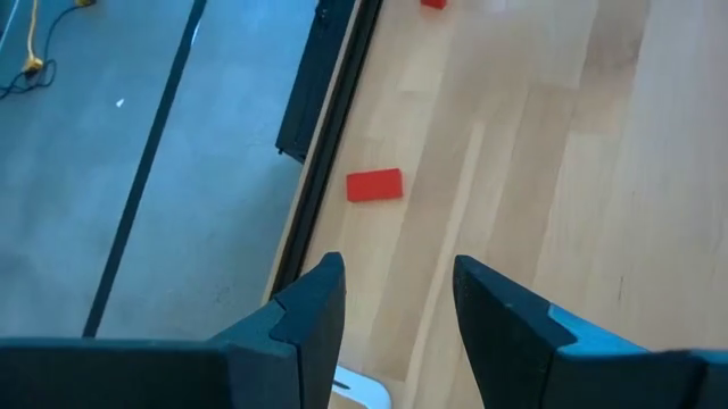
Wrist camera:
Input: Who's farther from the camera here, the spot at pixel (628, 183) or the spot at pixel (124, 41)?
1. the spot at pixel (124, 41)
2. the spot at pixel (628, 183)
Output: 1
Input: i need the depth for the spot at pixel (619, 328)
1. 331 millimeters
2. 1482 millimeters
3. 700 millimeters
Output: 1
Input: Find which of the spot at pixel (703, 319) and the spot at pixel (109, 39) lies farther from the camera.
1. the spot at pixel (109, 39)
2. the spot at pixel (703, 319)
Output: 1
